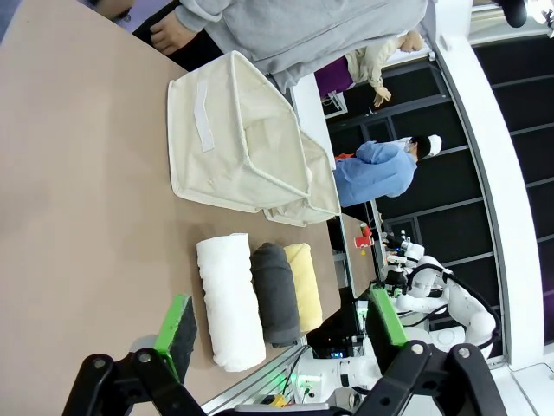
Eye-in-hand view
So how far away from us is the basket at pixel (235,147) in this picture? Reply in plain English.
From where the picture was taken, the basket at pixel (235,147) is about 42.7cm away.
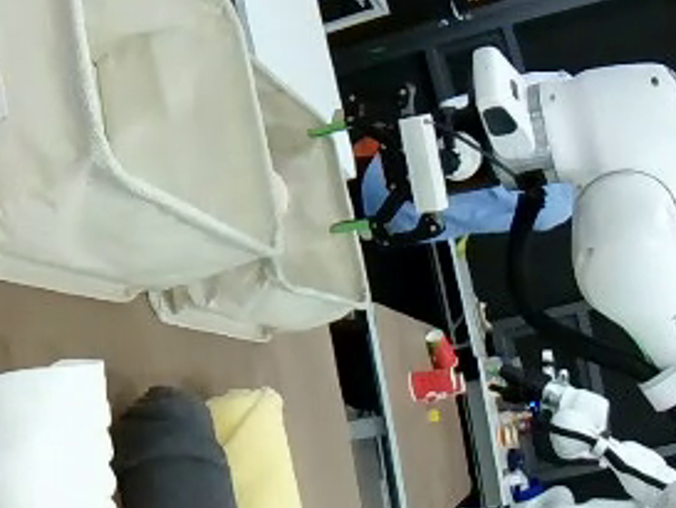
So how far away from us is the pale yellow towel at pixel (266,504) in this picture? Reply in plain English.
From where the picture was taken, the pale yellow towel at pixel (266,504) is about 71.7cm away.
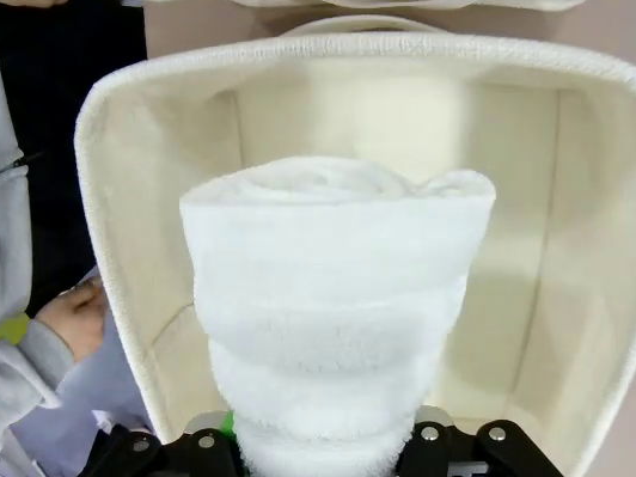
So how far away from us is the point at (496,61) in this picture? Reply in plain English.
From where the picture was taken, the point at (496,61) is about 10.7cm away.
